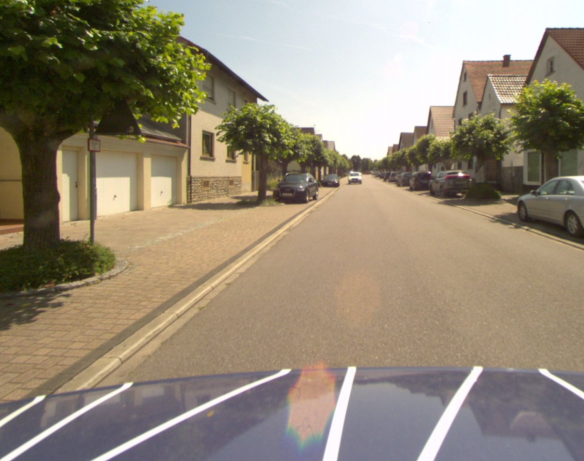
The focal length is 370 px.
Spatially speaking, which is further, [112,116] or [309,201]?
[309,201]

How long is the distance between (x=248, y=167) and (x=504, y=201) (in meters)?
16.8

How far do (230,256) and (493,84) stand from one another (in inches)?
1022

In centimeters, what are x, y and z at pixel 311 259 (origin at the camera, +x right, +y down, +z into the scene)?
(45, 55, 753)

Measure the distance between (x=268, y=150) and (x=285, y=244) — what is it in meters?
8.87

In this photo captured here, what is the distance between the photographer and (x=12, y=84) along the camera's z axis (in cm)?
463

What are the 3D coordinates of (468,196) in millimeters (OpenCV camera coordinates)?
(9802, -1850, 19195)

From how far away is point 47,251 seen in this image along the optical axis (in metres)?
6.07

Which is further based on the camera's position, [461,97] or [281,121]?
[461,97]

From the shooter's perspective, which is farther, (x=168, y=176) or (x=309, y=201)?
(x=309, y=201)

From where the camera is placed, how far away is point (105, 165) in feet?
42.6

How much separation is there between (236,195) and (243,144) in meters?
7.75

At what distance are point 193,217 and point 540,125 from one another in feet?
40.4

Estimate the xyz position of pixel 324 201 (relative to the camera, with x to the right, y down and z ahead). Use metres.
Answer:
(2.02, -1.71, 21.79)

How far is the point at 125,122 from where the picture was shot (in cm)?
607

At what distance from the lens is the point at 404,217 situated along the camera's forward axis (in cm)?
1311

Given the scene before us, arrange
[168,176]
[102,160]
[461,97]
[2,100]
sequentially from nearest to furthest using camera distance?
[2,100], [102,160], [168,176], [461,97]

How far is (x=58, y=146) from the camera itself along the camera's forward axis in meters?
6.17

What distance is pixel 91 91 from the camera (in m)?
5.17

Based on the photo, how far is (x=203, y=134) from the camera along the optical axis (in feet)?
64.5

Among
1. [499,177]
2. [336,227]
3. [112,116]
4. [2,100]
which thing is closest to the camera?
[2,100]

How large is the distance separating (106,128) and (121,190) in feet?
27.0

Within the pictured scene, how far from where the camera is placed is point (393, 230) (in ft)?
33.7
